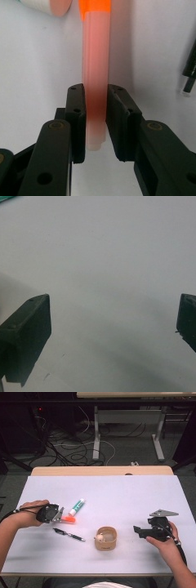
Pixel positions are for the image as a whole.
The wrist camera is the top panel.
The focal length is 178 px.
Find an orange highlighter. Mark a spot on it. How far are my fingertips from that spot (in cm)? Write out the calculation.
Where the fingertips would meet: pixel (99, 101), depth ~ 11.2 cm
Orange highlighter: pixel (96, 61), depth ~ 9.1 cm
Ahead = object depth - fingertip depth = 9.1 - 11.2 = -2.1 cm
Right of the fingertips ~ -0.3 cm
Down from the fingertips ~ -2.1 cm
Distance = sqrt(ahead**2 + right**2 + down**2) = sqrt((-2.1)**2 + (-0.3)**2 + (-2.1)**2) = 3.0 cm
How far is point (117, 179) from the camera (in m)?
0.146
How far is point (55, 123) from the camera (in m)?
0.077
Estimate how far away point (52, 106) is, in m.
0.152
